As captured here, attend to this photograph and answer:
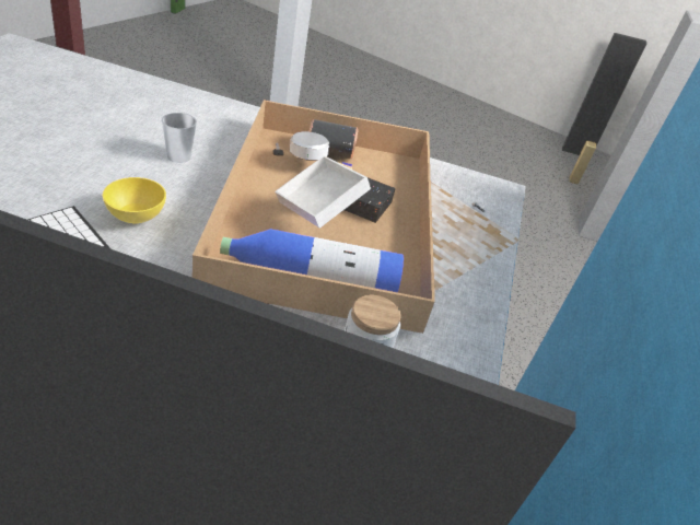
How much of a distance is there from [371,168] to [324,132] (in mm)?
138

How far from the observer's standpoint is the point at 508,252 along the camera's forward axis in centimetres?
127.0

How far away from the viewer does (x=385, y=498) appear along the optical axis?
746 millimetres

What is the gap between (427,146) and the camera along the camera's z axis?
1.410 m

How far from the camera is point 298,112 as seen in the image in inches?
57.11

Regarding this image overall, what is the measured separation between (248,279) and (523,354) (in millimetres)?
1413

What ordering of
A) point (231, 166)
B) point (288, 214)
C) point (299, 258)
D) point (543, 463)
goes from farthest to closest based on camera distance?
point (231, 166) > point (288, 214) > point (299, 258) > point (543, 463)

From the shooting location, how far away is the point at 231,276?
99.8 centimetres

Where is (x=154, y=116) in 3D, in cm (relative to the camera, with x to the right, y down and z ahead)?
(-46.9, -35.1, 144.5)

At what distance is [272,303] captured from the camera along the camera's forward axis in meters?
1.029

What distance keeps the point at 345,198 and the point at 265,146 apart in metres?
0.405

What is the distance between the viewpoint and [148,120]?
4.672ft

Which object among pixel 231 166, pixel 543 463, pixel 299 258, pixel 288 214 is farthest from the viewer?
pixel 231 166

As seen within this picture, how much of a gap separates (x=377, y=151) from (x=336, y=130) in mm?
146

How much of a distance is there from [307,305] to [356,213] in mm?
310

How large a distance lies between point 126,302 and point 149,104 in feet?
3.127

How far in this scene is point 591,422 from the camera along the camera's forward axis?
1162 mm

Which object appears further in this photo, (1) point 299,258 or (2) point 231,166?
(2) point 231,166

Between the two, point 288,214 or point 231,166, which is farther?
point 231,166

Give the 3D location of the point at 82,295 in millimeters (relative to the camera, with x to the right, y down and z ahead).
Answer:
(-309, 38, 690)

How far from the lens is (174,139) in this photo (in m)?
1.265

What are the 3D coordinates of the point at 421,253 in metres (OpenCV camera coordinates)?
(0.139, -0.018, 1.193)
